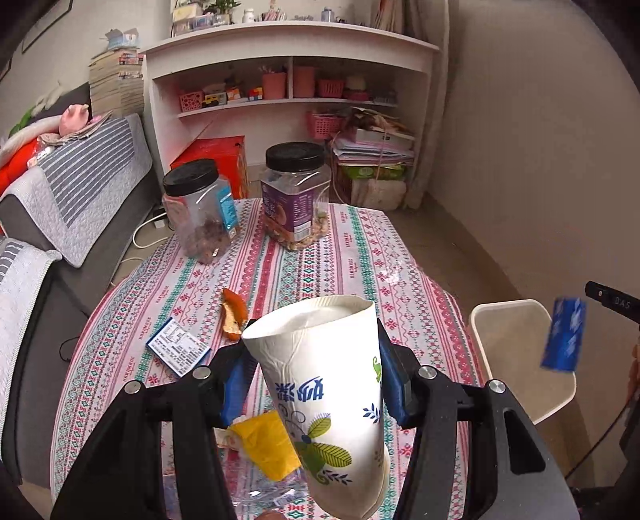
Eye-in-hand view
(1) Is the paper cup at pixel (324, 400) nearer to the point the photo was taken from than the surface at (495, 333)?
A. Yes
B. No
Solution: A
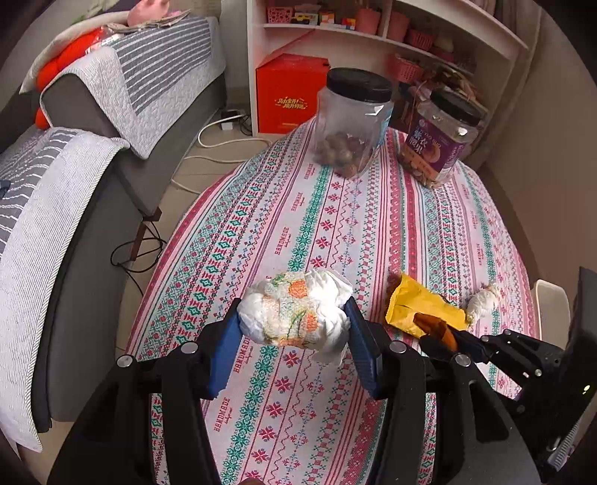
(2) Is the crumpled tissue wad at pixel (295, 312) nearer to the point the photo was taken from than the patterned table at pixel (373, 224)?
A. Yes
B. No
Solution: A
